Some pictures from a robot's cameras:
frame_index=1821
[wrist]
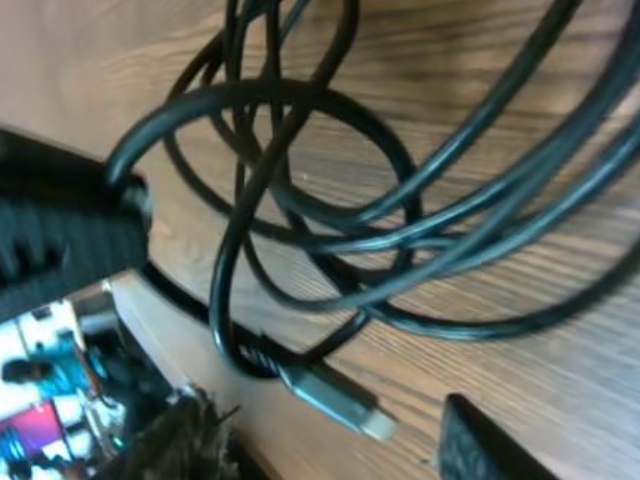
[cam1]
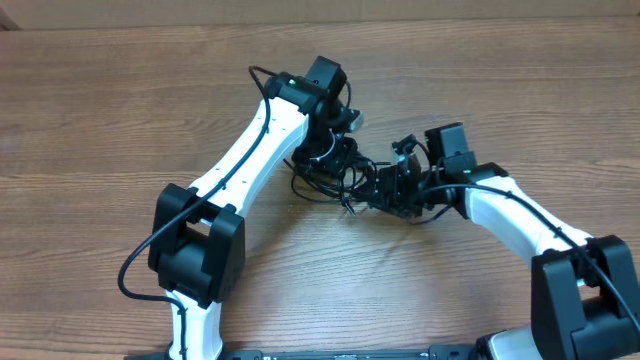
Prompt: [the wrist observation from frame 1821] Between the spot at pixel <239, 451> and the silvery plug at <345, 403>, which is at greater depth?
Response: spot at pixel <239, 451>

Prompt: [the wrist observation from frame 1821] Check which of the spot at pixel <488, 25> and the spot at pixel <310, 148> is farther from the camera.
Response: spot at pixel <310, 148>

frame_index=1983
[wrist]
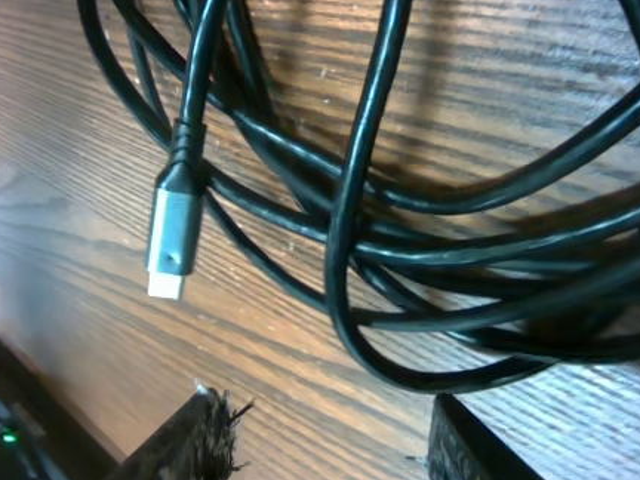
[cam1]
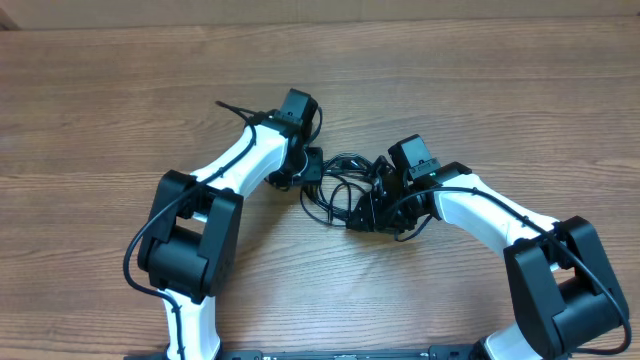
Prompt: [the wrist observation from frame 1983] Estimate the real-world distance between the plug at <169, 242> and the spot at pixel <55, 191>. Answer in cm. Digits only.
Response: 16.5

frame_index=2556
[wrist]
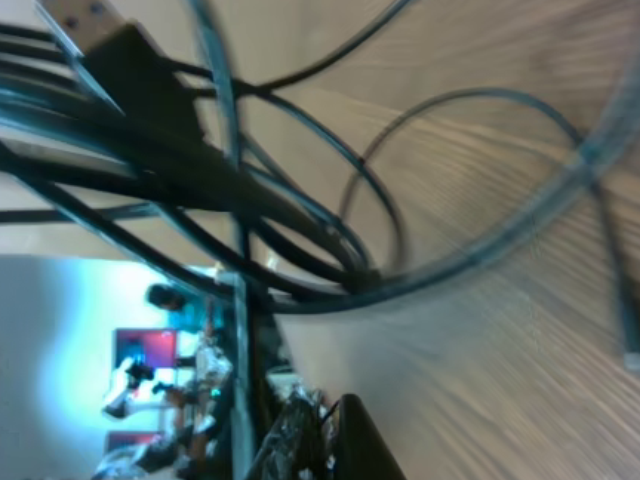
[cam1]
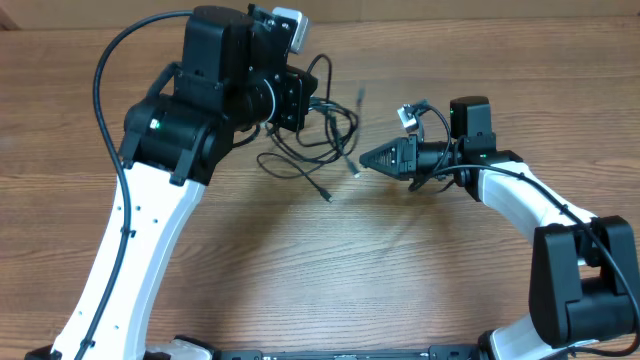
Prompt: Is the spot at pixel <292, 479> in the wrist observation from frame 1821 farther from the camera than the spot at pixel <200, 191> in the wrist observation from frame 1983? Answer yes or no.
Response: Yes

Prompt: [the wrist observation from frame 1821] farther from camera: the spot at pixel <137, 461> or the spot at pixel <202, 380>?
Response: spot at pixel <202, 380>

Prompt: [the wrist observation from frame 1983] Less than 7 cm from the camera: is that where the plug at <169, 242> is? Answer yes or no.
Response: No

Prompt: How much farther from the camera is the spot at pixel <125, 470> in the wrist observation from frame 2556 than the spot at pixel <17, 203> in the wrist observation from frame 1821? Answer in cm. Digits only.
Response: 35.4

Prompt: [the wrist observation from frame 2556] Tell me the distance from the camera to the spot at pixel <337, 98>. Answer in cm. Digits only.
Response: 62.3

